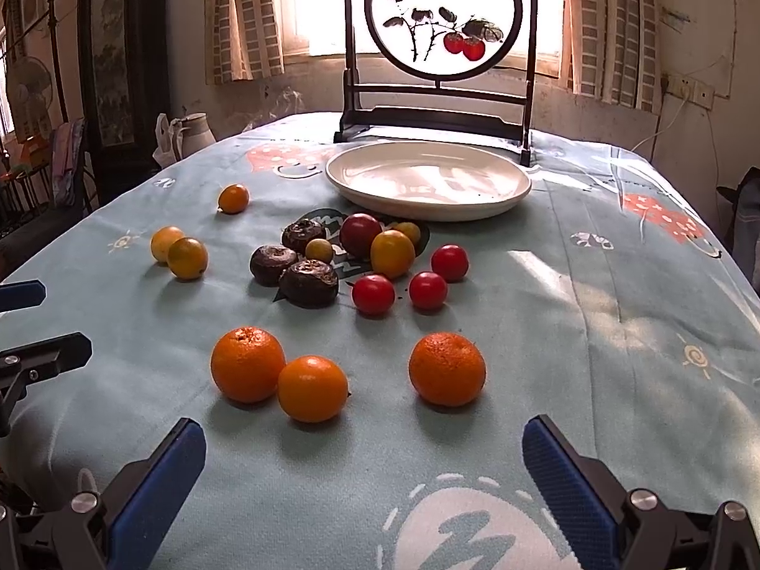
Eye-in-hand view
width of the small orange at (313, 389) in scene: 3.8 centimeters
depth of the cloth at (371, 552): 13.7 centimeters
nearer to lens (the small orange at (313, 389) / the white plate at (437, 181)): the small orange
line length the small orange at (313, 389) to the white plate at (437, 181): 37.3 centimeters
